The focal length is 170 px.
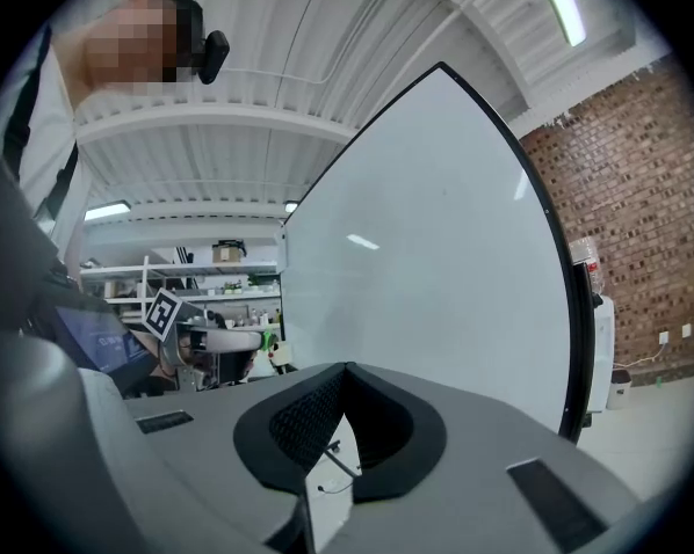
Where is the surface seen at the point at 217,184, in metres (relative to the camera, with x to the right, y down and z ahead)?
(-2.147, -1.515, 2.314)

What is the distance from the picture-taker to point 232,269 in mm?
2605

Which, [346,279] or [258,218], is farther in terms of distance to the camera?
[258,218]

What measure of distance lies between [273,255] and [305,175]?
5.754ft

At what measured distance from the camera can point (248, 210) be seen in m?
3.02

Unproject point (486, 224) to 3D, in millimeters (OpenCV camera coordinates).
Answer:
(300, -112, 309)

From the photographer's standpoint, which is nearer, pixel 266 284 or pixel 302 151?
pixel 302 151

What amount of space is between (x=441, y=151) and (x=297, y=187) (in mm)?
2952

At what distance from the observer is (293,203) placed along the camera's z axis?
2.55 metres

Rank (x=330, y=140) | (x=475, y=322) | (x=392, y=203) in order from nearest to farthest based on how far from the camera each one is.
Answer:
(x=475, y=322), (x=392, y=203), (x=330, y=140)

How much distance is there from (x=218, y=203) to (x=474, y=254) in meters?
3.85

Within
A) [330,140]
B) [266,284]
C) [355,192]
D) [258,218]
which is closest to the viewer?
[355,192]

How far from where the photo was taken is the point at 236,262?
2.56m

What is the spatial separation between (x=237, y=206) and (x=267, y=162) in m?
1.23

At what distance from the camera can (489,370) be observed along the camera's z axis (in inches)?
11.65

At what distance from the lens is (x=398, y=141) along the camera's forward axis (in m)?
0.48

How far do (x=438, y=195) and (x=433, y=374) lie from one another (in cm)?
47.0

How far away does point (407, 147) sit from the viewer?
0.45m

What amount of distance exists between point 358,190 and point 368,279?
350 mm

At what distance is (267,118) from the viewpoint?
55.09 inches

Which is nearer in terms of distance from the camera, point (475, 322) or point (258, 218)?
point (475, 322)

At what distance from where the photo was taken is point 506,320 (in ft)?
0.91

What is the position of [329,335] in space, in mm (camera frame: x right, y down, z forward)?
(-83, 272, 790)
